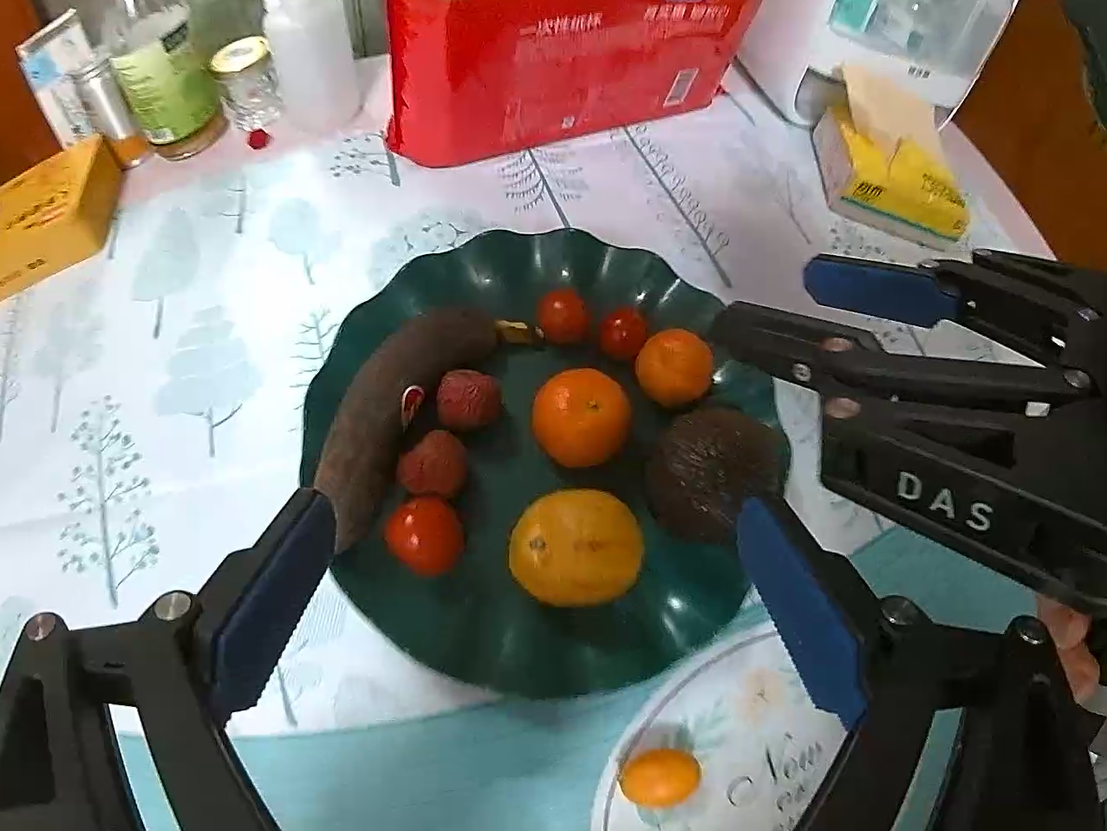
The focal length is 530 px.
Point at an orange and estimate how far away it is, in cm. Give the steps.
Location: (579, 419)
Edges: (531, 417), (630, 417)
Size in the image = 630 - 531 = 99 px
Physical size ≈ 4.5 cm
Depth = focal length · physical size / size in the image = 530 · 4.5 / 99 = 24.1 cm
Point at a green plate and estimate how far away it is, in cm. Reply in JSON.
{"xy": [469, 622], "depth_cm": 21.7}
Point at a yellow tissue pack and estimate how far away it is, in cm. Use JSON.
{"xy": [907, 192], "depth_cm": 33.3}
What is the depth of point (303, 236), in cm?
32.4
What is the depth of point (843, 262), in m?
0.161
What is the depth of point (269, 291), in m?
0.303
